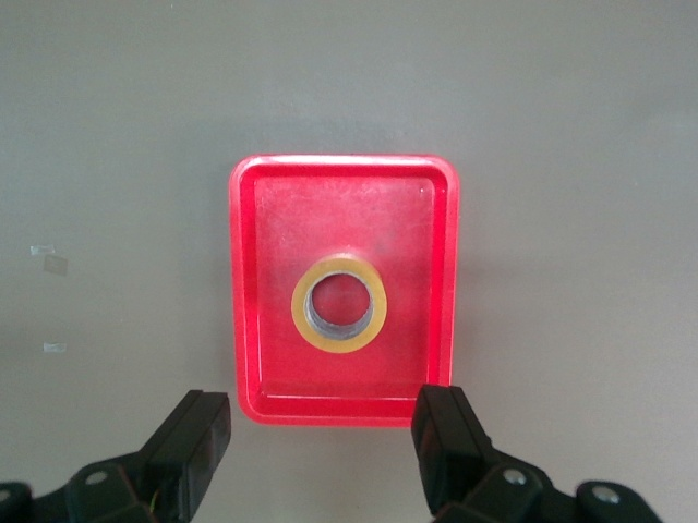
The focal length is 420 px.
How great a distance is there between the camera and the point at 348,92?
0.49m

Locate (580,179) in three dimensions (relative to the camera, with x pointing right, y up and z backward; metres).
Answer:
(0.273, 0.100, -0.500)

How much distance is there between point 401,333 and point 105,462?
0.45m

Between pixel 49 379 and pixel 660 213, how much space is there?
0.81 m

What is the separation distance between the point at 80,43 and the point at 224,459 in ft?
1.82

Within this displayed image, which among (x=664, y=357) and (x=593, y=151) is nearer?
(x=593, y=151)

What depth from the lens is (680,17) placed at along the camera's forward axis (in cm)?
47.0

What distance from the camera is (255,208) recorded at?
51.7cm

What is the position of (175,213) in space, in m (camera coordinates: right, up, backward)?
(-0.220, 0.063, -0.523)

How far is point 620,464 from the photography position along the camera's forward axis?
557 mm

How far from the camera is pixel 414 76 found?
1.602 ft

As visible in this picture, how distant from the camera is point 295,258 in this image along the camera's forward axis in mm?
527

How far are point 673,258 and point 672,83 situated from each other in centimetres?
20.5

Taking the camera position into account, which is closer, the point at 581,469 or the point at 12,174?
the point at 12,174

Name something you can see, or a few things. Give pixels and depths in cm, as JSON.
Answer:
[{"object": "tape", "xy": [339, 342], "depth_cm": 49.0}, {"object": "red tray", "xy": [327, 213], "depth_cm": 51.6}]

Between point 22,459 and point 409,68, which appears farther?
point 22,459

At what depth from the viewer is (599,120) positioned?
489mm

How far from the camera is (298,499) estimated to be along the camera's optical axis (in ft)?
1.90
